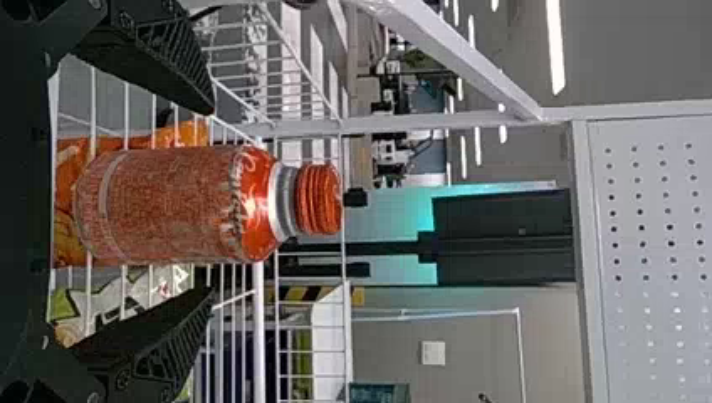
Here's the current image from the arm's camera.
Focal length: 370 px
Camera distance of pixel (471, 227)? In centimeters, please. 129.2 centimeters.
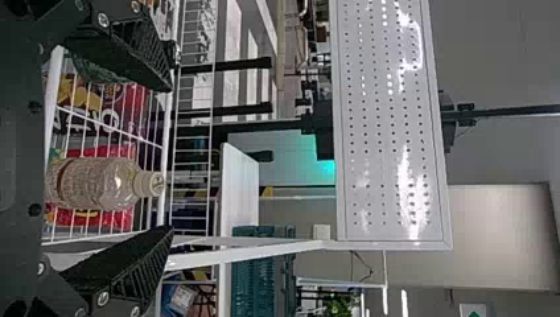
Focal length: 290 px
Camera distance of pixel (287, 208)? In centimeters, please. 214.2 centimeters.
